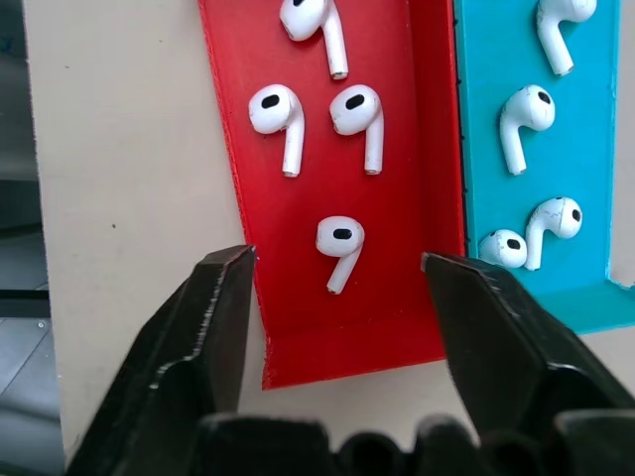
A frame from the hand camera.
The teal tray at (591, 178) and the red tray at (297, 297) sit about 120 millimetres from each other.
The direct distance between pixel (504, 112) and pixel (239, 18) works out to 97 millimetres.
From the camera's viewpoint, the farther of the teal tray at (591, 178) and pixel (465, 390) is the teal tray at (591, 178).
